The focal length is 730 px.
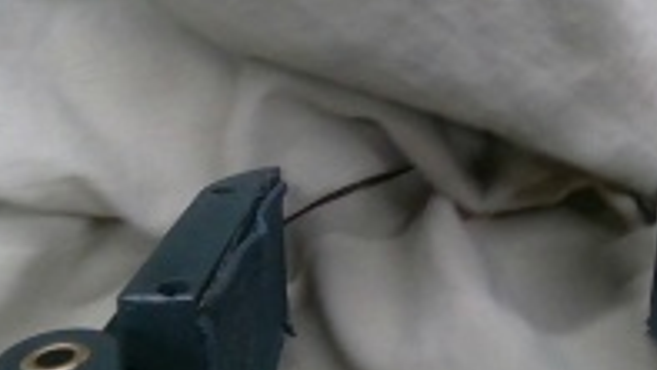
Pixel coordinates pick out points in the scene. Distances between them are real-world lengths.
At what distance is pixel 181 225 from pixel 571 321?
58mm

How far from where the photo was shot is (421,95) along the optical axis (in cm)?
9.8

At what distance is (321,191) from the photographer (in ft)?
0.381

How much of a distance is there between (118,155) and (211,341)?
0.187 feet

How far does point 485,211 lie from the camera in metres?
0.112

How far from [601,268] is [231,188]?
0.186 feet

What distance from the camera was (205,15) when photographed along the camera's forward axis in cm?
10.3

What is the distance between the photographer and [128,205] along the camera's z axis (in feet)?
0.385

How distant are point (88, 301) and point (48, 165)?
2.3 centimetres

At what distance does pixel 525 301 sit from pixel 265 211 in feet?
0.142

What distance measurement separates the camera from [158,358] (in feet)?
0.234

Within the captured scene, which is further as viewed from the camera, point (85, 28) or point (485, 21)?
point (85, 28)

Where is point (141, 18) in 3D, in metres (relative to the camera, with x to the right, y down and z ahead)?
(-0.032, -0.029, 0.131)

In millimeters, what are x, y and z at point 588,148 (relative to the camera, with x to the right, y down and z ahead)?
(36, -5, 96)

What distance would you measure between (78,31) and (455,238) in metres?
0.077

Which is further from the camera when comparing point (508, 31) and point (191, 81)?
point (191, 81)

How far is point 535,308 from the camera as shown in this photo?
0.107 meters

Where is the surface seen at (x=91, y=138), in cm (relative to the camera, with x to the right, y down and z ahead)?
(-3.8, -0.8, 12.2)

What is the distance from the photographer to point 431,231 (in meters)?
0.112

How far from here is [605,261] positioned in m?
0.108
